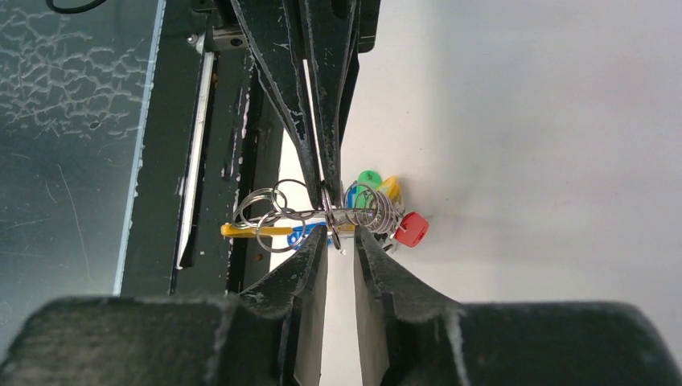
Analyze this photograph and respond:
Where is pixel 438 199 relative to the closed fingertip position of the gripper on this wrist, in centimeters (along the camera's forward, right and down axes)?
(15.9, 8.6, -1.2)

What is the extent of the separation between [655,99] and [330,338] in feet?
1.123

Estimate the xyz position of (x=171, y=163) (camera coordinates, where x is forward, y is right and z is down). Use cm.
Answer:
(36.2, -18.2, -3.1)

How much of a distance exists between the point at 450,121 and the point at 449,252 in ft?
0.390

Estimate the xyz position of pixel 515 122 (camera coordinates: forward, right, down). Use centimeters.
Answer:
(30.3, 15.1, -6.2)

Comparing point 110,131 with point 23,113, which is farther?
point 23,113

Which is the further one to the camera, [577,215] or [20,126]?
[20,126]

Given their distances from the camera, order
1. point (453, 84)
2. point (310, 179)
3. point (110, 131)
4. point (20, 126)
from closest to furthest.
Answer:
point (310, 179), point (453, 84), point (110, 131), point (20, 126)

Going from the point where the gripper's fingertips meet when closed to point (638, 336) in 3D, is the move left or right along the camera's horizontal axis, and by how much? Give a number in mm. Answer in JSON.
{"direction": "right", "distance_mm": 30}

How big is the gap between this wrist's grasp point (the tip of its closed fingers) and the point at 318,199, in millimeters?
17

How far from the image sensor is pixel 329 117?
0.133 meters

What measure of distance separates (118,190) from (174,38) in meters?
0.180

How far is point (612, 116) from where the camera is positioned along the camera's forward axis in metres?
0.289

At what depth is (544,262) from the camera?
0.285 m

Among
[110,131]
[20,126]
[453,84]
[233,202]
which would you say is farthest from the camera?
[20,126]

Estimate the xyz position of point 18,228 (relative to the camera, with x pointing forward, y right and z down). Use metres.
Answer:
(0.391, -0.372, 0.041)

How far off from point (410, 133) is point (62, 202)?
1.277 ft

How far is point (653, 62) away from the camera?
288mm

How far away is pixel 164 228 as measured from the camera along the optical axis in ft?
1.162

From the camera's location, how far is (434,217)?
307mm

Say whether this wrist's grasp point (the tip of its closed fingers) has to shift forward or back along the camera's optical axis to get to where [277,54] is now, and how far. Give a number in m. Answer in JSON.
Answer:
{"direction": "back", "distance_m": 0.027}

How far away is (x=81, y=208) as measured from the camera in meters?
0.378

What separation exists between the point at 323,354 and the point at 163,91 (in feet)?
1.051

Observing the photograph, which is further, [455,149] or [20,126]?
[20,126]

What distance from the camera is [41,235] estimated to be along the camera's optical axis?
0.384 metres

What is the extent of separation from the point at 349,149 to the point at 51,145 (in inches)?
13.84

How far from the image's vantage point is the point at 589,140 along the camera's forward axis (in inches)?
11.40
